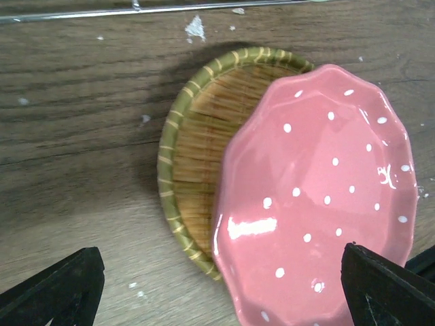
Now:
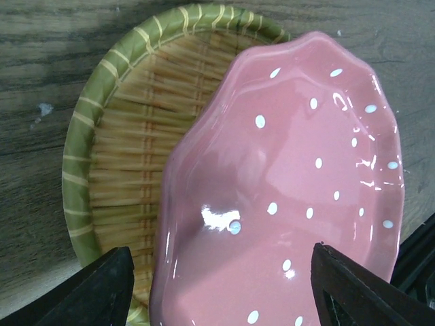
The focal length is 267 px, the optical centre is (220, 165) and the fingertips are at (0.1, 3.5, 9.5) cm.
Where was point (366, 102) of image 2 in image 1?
[377, 115]
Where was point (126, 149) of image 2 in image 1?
[195, 144]
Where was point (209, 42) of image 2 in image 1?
[252, 72]
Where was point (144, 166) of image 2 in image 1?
[205, 157]
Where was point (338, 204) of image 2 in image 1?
[353, 197]
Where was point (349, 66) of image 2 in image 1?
[359, 88]
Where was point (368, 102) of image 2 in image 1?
[379, 115]
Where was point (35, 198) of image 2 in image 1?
[137, 174]
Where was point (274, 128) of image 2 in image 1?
[298, 133]
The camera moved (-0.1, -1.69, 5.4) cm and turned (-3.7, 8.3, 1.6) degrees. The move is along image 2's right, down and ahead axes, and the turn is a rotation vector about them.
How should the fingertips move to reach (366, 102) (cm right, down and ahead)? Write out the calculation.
Same point in image 1: (377, 115)
Lens distortion: small
Corrected for the turn = (377, 115) rotated by (3.7, -8.3, -1.6) degrees = (329, 97)
Parallax in x = 329 - 366 = -37 px
Pixels from centre = 329 - 220 = 109 px
Depth = (focal length * move right - pixels from centre * move ahead) / parallax = (267 * (-0.1) - 109 * 5.4) / (-37) = (-26.7 - 588.6) / (-37) = -615.3 / (-37) = 16.6 cm
Right of the camera = (x - centre x) * depth / focal length = (366 - 220) * 16.6 / 267 = 9.1 cm
Down from the camera = (y - centre y) * depth / focal length = (102 - 165) * 16.6 / 267 = -3.9 cm
From the fingertips = (right, down, depth) - fingertips = (9.1, -3.9, 16.6) - (0.1, 3.5, 9.5) = (9.0, -7.4, 7.1) cm
Is that point where the fingertips would close? no
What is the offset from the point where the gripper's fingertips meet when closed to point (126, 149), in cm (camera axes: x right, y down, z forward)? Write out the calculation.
Same point in image 1: (195, 144)
Lens distortion: small
Corrected for the turn = (195, 144) rotated by (3.7, -8.3, -1.6) degrees = (154, 127)
Parallax in x = 154 - 126 = 28 px
Pixels from centre = 154 - 220 = -66 px
Depth = (focal length * move right - pixels from centre * move ahead) / parallax = (267 * (-0.1) - (-66) * 5.4) / 28 = (-26.7 - (-356.4)) / 28 = 329.7 / 28 = 11.8 cm
Right of the camera = (x - centre x) * depth / focal length = (126 - 220) * 11.8 / 267 = -4.2 cm
Down from the camera = (y - centre y) * depth / focal length = (149 - 165) * 11.8 / 267 = -0.7 cm
From the fingertips = (right, down, depth) - fingertips = (-4.2, -0.7, 11.8) - (0.1, 3.5, 9.5) = (-4.3, -4.2, 2.3) cm
Is that point where the fingertips would close? no
